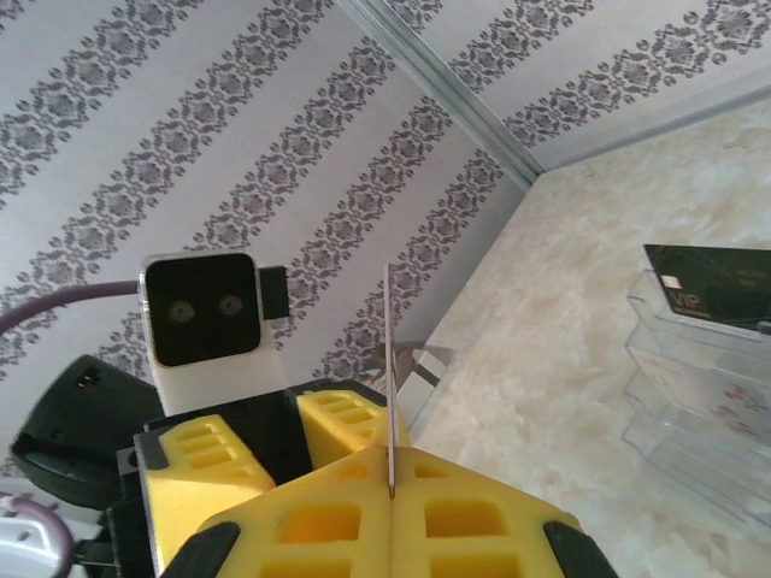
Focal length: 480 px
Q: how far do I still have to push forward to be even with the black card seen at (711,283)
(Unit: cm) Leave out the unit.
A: 17.1
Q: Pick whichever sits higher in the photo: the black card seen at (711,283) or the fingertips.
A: The black card seen at (711,283)
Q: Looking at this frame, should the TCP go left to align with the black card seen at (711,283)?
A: No
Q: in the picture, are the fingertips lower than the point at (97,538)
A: No
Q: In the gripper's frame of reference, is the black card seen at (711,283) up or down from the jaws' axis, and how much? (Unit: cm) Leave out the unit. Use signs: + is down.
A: 3.7
